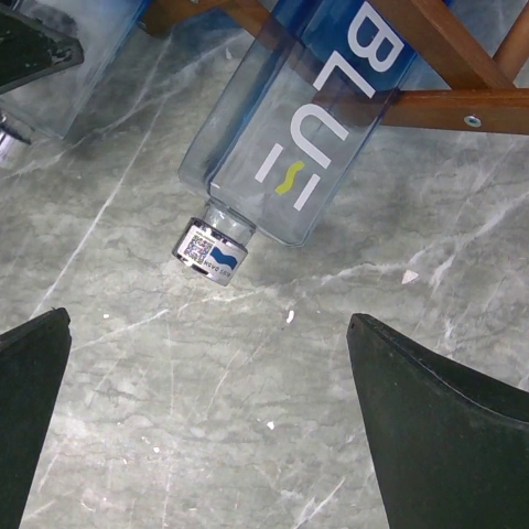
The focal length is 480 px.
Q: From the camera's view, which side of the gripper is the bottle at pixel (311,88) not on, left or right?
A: Left
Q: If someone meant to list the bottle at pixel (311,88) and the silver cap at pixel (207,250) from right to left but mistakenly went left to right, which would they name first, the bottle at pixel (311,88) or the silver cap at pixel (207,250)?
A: The silver cap
